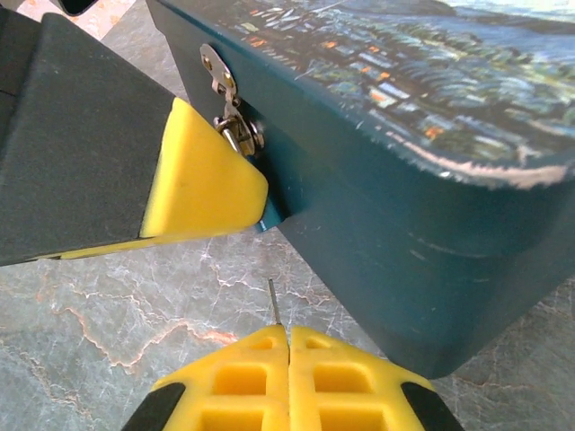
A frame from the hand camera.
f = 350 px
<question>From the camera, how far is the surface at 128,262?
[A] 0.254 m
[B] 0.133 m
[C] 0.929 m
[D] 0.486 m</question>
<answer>A</answer>
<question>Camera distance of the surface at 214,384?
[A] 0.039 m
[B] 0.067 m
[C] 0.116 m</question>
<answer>B</answer>
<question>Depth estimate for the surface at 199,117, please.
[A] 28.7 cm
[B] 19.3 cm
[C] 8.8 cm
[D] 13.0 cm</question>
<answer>C</answer>
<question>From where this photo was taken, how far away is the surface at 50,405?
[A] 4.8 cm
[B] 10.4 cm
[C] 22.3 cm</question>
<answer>C</answer>
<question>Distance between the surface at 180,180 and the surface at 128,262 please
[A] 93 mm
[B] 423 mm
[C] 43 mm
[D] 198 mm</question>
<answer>D</answer>
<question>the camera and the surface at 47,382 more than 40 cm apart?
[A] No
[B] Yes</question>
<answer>A</answer>
